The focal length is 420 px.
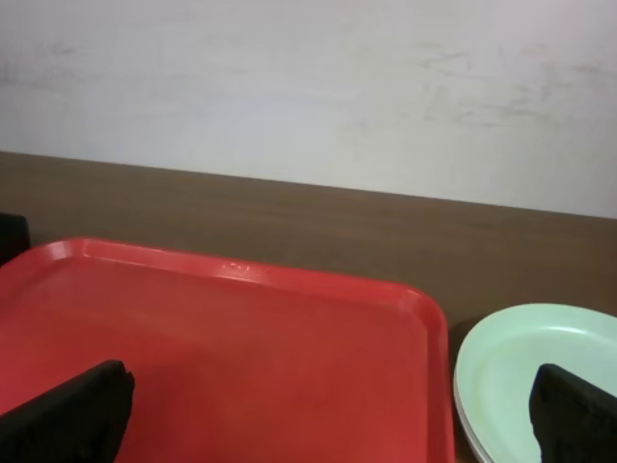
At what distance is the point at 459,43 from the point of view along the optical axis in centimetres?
51.2

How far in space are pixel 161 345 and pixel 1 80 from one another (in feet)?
2.01

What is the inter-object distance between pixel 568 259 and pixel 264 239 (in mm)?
353

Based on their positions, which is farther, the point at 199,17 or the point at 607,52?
the point at 199,17

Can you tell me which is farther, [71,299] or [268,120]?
[268,120]

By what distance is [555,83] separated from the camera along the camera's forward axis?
0.51 metres

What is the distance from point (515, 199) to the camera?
58.4 centimetres

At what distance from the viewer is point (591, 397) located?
72 millimetres

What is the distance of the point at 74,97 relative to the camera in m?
0.68

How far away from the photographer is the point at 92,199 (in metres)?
0.59

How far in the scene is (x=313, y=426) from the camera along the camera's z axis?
0.908 feet

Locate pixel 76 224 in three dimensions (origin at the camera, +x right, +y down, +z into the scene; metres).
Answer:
(-0.282, -0.009, 0.523)

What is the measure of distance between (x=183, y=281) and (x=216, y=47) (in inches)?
13.68

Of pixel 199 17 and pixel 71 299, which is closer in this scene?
pixel 71 299

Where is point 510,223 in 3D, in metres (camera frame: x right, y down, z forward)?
(0.268, -0.011, 0.544)

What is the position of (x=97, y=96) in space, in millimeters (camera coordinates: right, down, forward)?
(-328, -211, 666)

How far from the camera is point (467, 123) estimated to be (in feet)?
1.81

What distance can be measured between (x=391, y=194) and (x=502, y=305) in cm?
26.7

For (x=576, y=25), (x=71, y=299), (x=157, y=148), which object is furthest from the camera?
(x=157, y=148)

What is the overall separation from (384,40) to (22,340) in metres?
0.50

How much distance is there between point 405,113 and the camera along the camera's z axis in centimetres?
56.6

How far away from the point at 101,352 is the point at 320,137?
40.2 cm

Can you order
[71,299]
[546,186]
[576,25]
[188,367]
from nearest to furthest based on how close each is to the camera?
[188,367] < [71,299] < [576,25] < [546,186]
